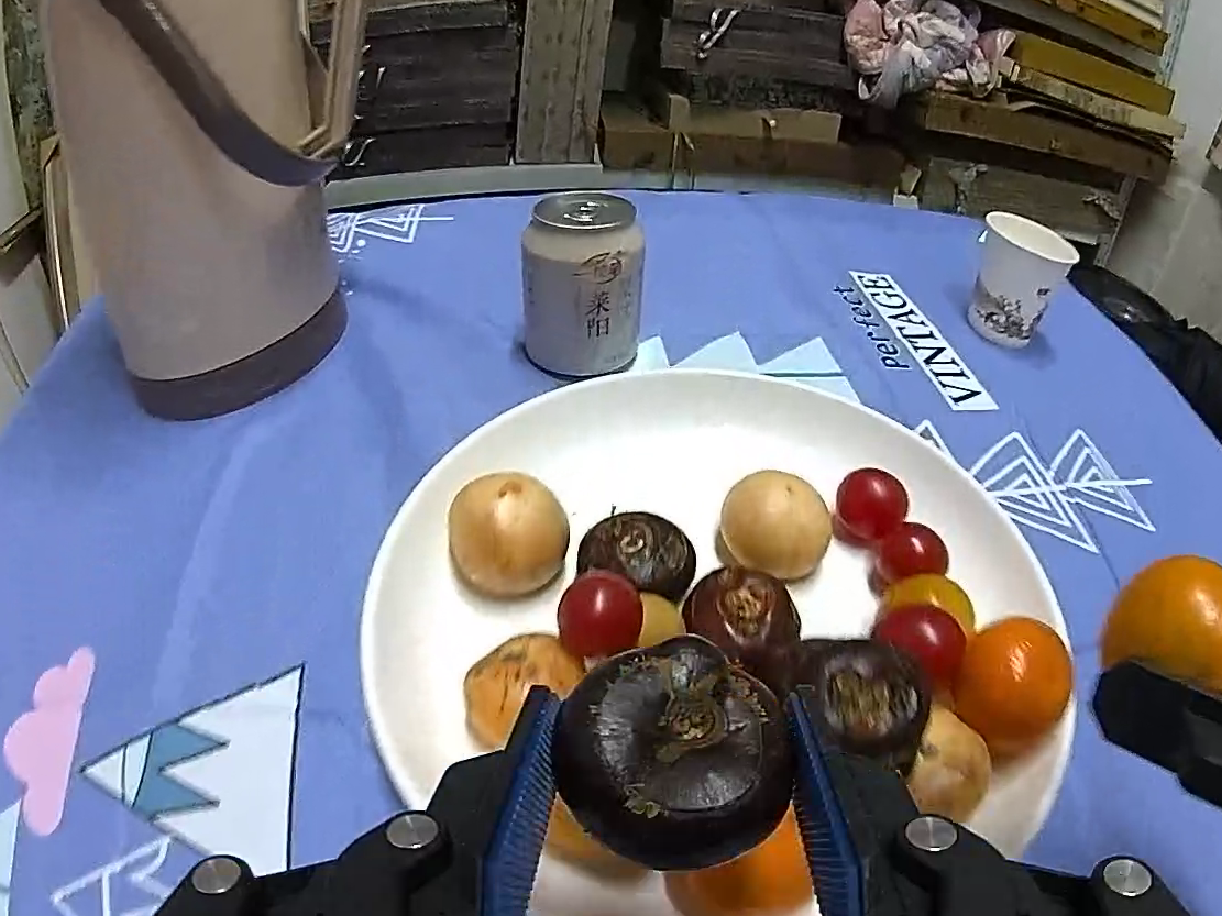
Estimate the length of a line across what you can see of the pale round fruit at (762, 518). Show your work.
Actual size ≈ 4.4 cm
Opposite edges: (722, 504), (828, 542)
Apparent size = √((828 − 722)² + (542 − 504)²) = 113 px
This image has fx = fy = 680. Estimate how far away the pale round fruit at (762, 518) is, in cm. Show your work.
Distance = focal length × actual size ÷ apparent size = 680 × 4.4 ÷ 113 = 26.5 cm
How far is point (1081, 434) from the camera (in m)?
0.38
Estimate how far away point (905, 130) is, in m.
1.15
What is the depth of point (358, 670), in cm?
23.2
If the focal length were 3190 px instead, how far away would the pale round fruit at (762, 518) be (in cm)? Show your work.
Distance = focal length × actual size ÷ apparent size = 3190 × 4.4 ÷ 113 = 124.2 cm
